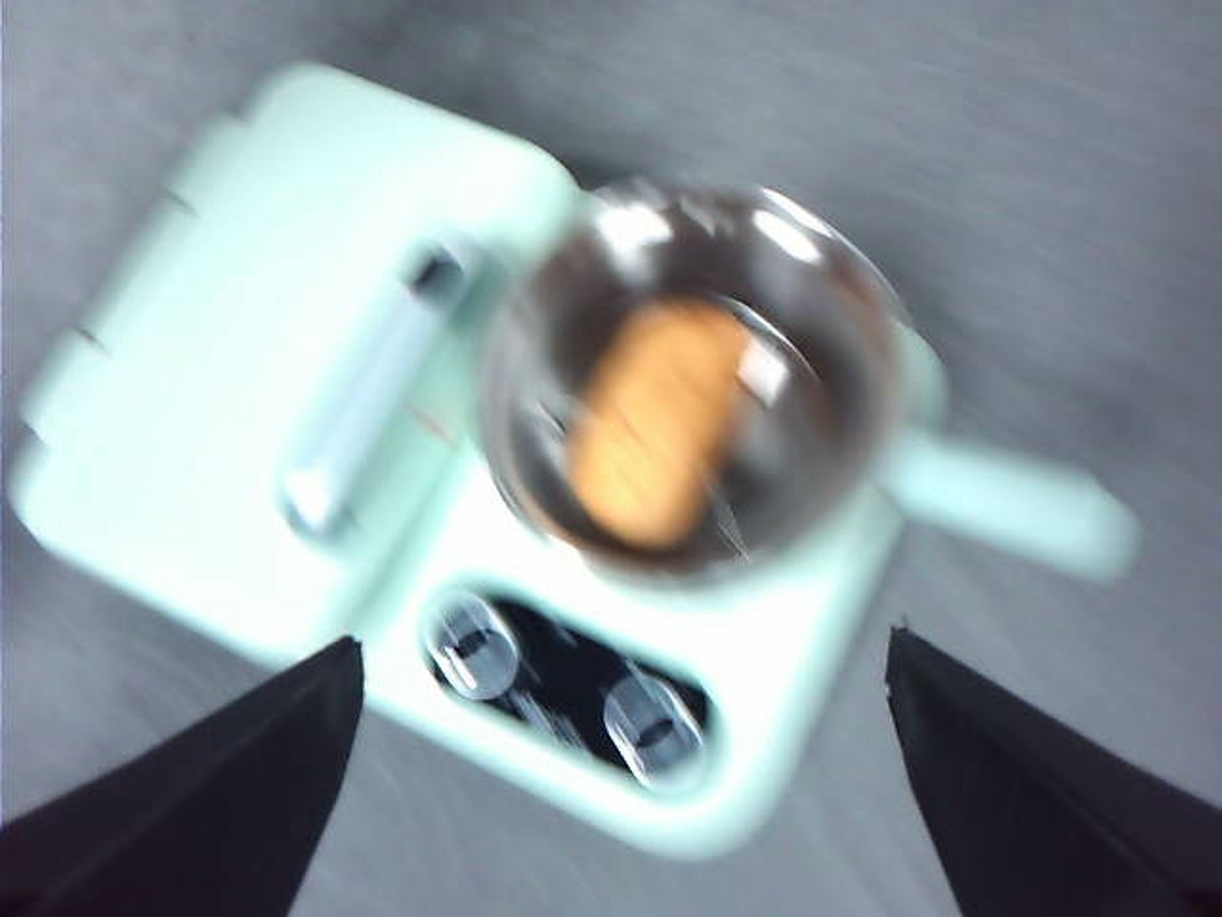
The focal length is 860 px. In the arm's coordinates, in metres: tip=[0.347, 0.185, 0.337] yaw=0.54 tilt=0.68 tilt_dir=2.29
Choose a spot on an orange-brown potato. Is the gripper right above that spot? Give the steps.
Orange-brown potato: at (655, 421)
Spot straight below the gripper: (707, 703)
Offset right in the image ~ -0.013 m
Offset up in the image ~ 0.093 m
Image right, in the arm's axes = (cos(yaw), sin(yaw)) = (cos(0.54), sin(0.54)) = (0.858, 0.514)
Image up, in the arm's axes = (-sin(yaw), cos(yaw)) = (-0.514, 0.858)
Move = offset right * image right + offset up * image up = -0.013 * (0.858, 0.514) + 0.093 * (-0.514, 0.858) = (-0.059, 0.073) m
Goal = tip + move = (0.347, 0.185) + (-0.059, 0.073) = (0.288, 0.258) m
Distance to move = sqrt((-0.059)**2 + 0.073**2) = 0.094 m
Lined up (within 0.02 m)? 0.094 >= 0.02, so no
